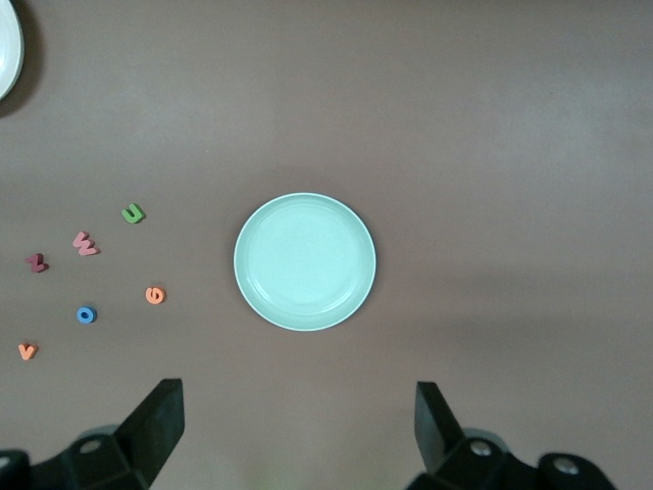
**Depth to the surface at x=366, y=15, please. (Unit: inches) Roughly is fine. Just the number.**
20

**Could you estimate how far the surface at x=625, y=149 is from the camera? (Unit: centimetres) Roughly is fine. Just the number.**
54

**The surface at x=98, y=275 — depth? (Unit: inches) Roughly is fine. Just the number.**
23

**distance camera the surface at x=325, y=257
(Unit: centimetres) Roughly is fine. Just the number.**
57

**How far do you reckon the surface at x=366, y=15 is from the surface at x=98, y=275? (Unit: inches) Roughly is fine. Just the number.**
21

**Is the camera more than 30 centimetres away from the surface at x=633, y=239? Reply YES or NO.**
YES

